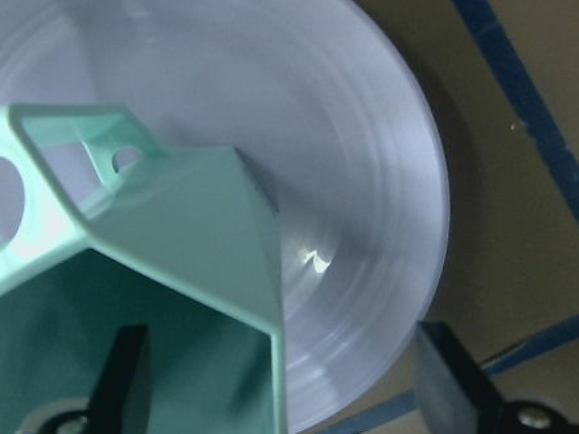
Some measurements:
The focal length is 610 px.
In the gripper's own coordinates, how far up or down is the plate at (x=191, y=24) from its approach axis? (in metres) 0.09 m up
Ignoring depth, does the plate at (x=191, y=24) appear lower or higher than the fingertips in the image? Higher
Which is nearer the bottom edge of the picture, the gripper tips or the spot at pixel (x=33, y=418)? The spot at pixel (x=33, y=418)
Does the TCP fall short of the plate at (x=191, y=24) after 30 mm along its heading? Yep
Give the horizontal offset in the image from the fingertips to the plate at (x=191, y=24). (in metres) 0.03 m left
